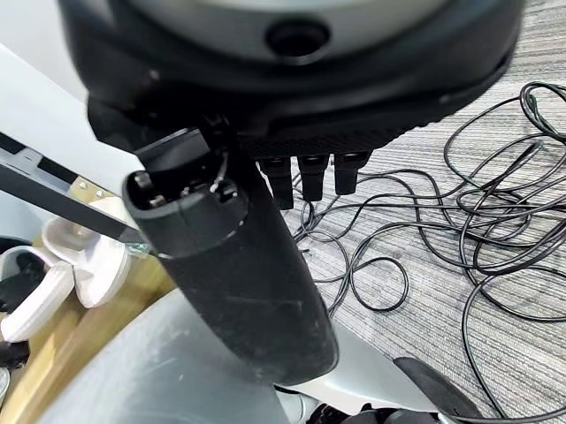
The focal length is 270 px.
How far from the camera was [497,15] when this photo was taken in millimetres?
43

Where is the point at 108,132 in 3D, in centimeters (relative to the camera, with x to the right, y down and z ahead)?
(-4.0, -2.0, 6.3)

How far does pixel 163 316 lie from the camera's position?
0.434 feet

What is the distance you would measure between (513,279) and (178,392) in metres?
0.40

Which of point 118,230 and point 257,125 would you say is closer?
point 257,125

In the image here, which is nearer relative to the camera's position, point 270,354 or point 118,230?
point 270,354

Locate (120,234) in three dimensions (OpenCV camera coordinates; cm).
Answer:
(-21.9, 2.0, 36.7)

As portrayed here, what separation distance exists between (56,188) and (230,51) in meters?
0.38

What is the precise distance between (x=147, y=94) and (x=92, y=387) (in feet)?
0.41

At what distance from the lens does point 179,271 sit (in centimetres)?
7.5

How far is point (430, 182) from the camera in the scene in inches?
18.27

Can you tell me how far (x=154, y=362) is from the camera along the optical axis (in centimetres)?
11.9

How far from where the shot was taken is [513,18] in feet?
0.15

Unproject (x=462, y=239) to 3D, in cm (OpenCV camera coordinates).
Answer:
(25.5, 2.9, 37.9)

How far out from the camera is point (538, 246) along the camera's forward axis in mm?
333

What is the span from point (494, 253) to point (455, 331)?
0.12 m

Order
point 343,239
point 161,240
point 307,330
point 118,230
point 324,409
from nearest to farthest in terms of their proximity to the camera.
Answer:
1. point 161,240
2. point 307,330
3. point 324,409
4. point 118,230
5. point 343,239

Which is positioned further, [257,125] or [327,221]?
[327,221]

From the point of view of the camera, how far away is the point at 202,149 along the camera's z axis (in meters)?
0.06

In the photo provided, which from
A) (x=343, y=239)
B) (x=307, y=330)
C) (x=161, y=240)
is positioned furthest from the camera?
(x=343, y=239)

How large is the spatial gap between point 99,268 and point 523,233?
0.55 m

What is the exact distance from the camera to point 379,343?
0.39 metres

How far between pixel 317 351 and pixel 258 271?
0.191 feet
